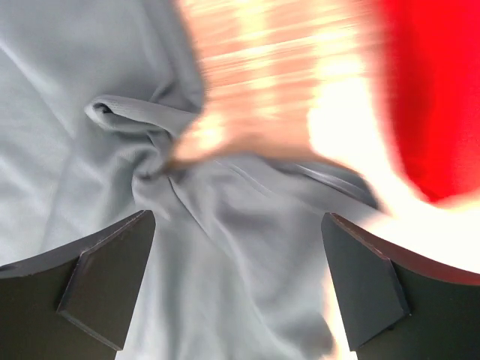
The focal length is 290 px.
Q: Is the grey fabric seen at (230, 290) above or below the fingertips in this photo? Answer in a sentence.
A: In the photo, the grey fabric seen at (230, 290) is below the fingertips.
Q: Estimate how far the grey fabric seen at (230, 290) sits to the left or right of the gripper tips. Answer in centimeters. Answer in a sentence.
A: The side-to-side move that centers the gripper on the grey fabric is 0.6 centimeters left.
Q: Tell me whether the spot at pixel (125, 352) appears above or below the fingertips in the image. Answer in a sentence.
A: The spot at pixel (125, 352) appears below the fingertips in the image.
